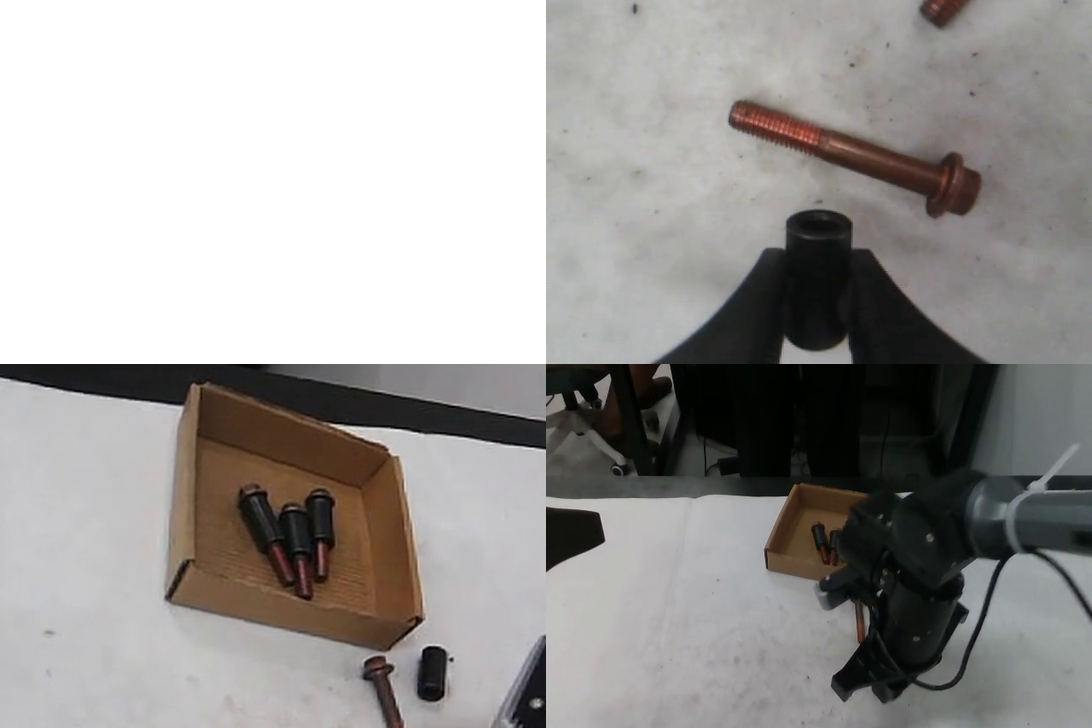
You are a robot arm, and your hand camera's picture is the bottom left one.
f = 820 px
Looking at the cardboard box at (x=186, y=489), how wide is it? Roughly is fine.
~6 in
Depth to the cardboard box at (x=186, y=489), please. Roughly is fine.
~19 in
